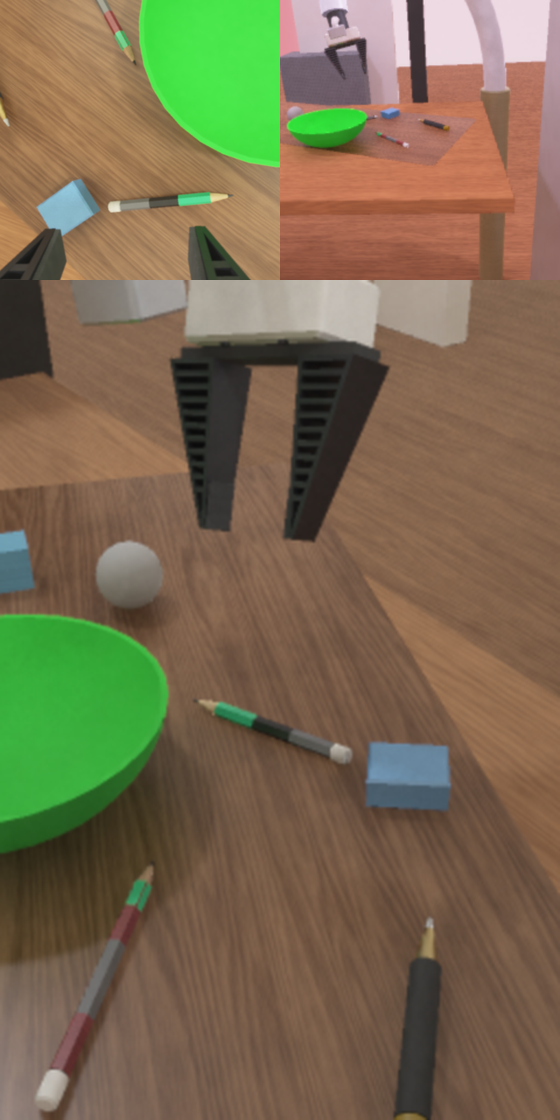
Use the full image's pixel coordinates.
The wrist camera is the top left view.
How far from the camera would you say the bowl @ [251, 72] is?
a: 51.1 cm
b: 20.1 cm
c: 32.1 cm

b

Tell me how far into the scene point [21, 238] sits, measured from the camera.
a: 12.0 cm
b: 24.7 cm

b

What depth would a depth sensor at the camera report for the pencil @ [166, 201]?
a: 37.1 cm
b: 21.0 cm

b

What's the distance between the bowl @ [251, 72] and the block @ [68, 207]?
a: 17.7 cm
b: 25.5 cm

a

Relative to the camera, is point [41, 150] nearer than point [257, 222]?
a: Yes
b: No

b

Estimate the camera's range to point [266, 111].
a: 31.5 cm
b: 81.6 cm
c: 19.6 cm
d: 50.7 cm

c

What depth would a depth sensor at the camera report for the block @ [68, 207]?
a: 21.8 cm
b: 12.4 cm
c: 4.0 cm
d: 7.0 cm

a

